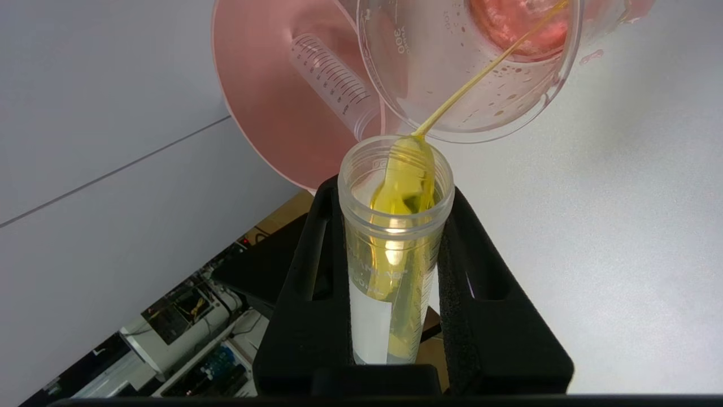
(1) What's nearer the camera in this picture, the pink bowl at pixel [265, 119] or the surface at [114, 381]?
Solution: pink bowl at pixel [265, 119]
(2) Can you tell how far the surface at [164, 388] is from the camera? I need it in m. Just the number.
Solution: 2.483
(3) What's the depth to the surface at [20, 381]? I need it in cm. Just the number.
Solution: 48.7
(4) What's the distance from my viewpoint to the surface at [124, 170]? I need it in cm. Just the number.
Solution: 37.3
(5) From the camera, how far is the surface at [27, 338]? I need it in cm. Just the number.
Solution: 43.6
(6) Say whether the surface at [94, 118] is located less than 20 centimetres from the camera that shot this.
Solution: No
